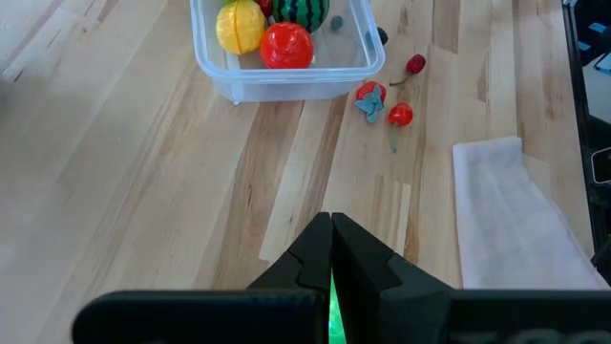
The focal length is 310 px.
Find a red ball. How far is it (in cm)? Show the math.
Pixel: (287, 44)
Edge pixels: (261, 45), (313, 45)
Size in pixels = 313 − 261 = 52 px
Actual size ≈ 5.3 cm
Distance = focal length × actual size / size in pixels = 310 × 5.3 / 52 = 31.6 cm
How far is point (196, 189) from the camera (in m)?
0.270
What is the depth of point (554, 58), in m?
0.451
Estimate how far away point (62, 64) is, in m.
0.282
